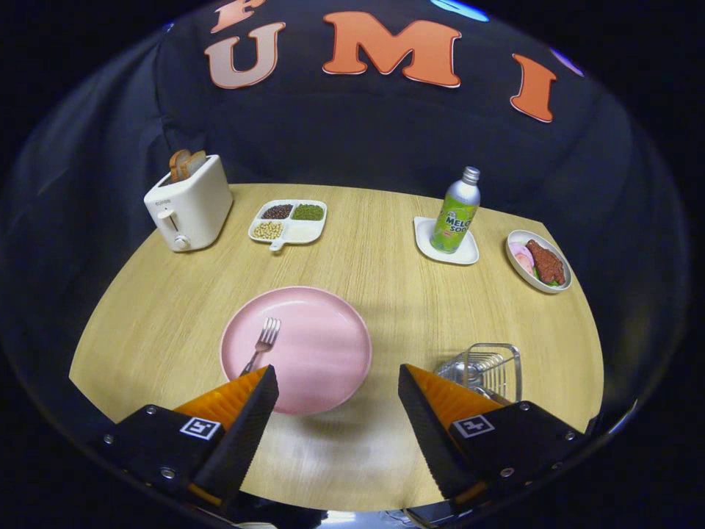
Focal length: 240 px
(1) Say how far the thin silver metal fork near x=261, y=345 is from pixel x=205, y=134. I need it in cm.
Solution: 80.0 centimeters
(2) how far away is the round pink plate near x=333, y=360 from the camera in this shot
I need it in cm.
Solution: 29.0 centimeters
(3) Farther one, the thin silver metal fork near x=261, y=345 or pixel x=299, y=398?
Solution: The thin silver metal fork near x=261, y=345
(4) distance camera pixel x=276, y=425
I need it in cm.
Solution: 22.1 centimeters
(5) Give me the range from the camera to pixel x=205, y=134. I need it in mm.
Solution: 593 millimeters
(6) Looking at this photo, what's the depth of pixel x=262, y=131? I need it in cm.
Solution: 58.5 centimeters
